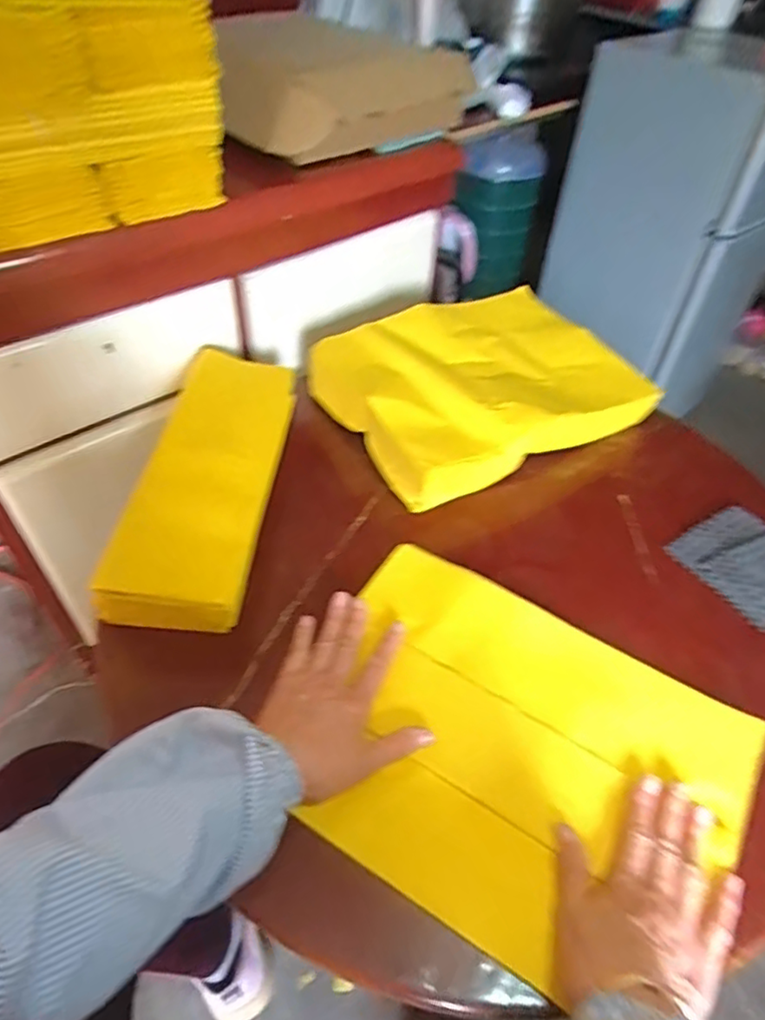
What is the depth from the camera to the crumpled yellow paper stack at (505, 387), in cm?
79.2
